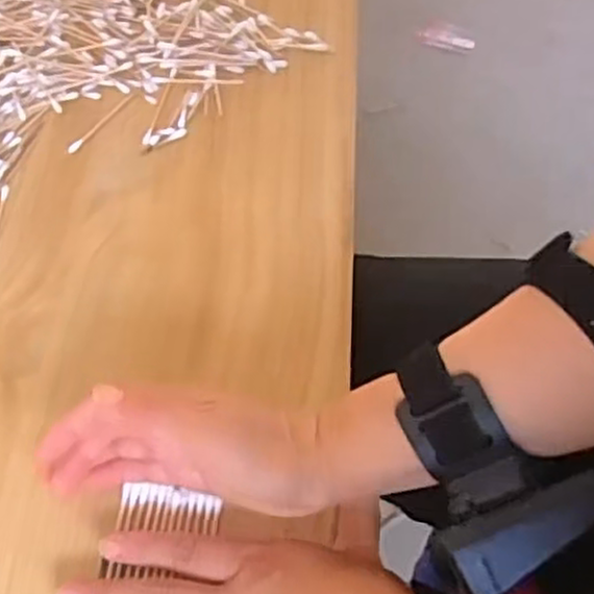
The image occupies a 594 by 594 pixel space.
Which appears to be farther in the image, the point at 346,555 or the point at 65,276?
the point at 65,276

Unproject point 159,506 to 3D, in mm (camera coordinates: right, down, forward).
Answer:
(-72, 106, 392)

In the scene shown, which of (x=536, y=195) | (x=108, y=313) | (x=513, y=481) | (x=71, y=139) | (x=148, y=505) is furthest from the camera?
(x=536, y=195)

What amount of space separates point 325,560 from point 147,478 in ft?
0.325

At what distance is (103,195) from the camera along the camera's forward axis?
1.569ft

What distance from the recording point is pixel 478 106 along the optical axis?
1.265 meters

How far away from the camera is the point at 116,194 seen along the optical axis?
479 millimetres

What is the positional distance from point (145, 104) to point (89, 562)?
300 millimetres

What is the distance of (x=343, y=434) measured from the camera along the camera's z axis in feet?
1.107

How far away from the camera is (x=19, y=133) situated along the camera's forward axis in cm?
49.1

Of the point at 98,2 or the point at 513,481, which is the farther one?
the point at 98,2

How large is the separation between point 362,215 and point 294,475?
76.9 cm

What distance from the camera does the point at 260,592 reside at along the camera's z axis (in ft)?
1.148

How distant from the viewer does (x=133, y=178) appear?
487mm

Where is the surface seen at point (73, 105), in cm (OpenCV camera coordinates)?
(-15.8, -13.5, 50.5)

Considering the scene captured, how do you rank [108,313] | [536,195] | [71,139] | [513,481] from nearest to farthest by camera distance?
[513,481]
[108,313]
[71,139]
[536,195]

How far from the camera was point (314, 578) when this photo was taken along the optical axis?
0.340m

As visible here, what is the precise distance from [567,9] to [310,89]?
997mm

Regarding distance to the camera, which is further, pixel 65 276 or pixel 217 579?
pixel 65 276

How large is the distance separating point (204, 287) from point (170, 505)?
127mm

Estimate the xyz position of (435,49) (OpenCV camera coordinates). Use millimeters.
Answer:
(226, -419, 1279)

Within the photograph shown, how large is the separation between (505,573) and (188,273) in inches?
9.01

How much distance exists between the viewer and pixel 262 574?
35.4 cm
